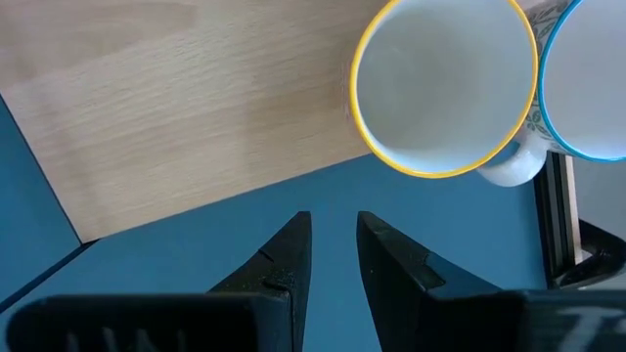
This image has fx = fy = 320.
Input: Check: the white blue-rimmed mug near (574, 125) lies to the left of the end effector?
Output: no
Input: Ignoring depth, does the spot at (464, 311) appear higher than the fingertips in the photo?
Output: no
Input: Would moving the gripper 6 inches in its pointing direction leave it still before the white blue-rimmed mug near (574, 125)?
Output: no
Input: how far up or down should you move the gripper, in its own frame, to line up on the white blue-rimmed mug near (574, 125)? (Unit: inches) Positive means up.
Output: 0.9
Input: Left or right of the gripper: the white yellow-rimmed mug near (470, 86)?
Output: right
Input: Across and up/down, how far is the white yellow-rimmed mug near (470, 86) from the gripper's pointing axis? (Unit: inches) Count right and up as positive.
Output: [2.8, 1.6]
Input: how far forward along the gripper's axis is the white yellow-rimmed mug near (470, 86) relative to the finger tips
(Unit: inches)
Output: 2.8
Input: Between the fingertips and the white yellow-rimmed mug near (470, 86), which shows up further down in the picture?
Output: the fingertips
